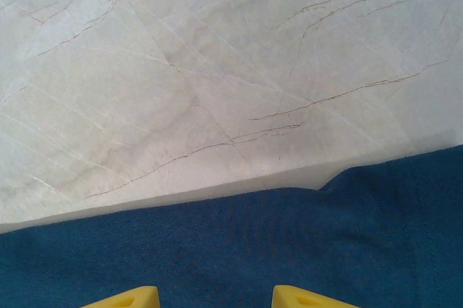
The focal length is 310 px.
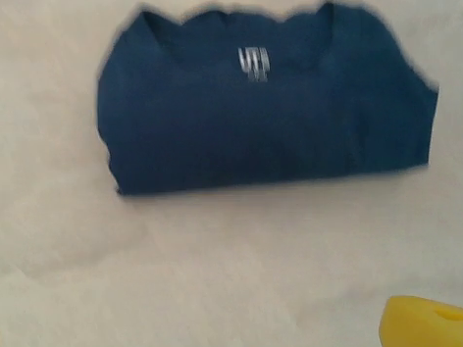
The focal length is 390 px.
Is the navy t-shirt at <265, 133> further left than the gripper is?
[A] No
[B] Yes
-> [A]
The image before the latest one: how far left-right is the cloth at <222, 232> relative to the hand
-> 0.4 centimetres to the right
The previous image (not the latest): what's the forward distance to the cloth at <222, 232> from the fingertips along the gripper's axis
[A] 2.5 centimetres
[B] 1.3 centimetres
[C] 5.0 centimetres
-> [C]
